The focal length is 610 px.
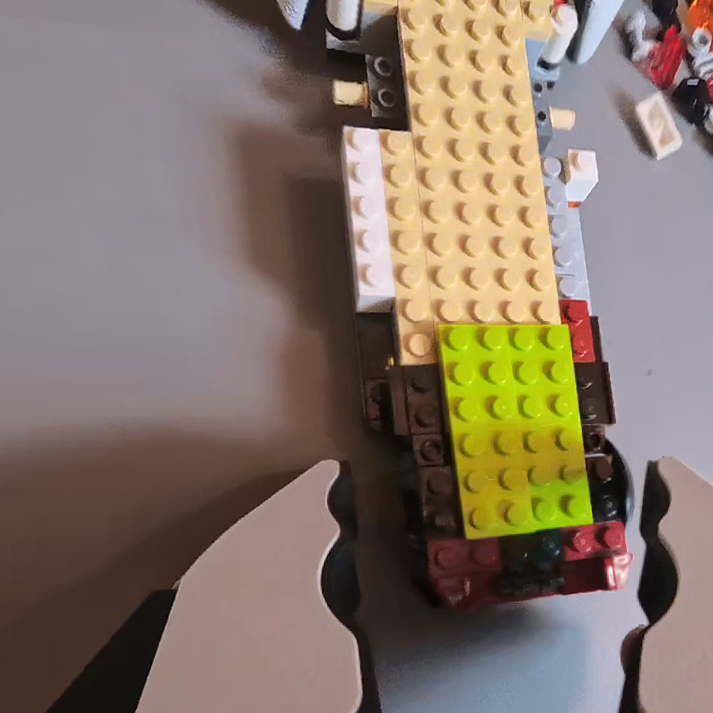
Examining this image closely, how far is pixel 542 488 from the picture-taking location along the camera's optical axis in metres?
0.13

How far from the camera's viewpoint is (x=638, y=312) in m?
0.17

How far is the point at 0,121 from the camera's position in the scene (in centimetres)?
18.7

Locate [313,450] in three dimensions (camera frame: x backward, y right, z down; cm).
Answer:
(-15.9, -0.9, 2.5)

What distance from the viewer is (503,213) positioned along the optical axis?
0.510 ft

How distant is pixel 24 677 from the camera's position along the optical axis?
0.14 meters

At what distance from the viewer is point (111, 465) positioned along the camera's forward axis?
0.16 m

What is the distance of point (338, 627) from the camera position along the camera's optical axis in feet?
0.26

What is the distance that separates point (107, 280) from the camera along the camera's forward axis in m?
0.17

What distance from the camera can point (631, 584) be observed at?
5.76 inches
